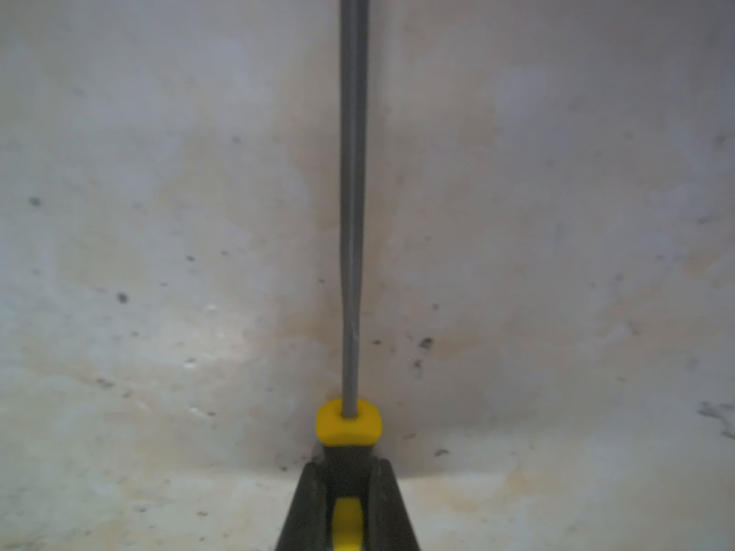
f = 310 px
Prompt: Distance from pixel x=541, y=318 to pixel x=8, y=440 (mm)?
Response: roughly 148 mm

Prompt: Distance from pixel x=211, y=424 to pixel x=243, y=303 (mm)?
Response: roughly 38 mm

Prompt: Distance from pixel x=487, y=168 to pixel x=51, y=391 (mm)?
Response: roughly 119 mm

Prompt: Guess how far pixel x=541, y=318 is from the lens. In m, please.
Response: Depth: 0.08 m.

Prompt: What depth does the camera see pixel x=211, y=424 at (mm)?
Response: 83 mm.

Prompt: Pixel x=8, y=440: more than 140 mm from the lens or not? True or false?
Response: False

